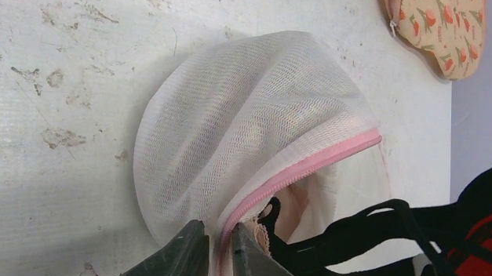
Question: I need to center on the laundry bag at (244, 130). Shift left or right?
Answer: right

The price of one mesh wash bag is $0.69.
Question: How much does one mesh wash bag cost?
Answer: It costs $0.69.

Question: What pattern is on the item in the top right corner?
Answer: It has small orange and green carrot-like shapes on a tan background.

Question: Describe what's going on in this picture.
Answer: A white mesh bag with a zipper lies on a scuffed, pale surface, and dark gripper fingers reach toward it from the bottom of the photo. Something tan shows inside the bag's opening. A patterned item sits in the top right corner, and black and red parts are visible at the lower right.

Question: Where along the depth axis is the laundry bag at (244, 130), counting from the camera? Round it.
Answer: Somewhere near 6 in.

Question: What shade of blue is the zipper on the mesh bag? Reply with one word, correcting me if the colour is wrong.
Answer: Pink

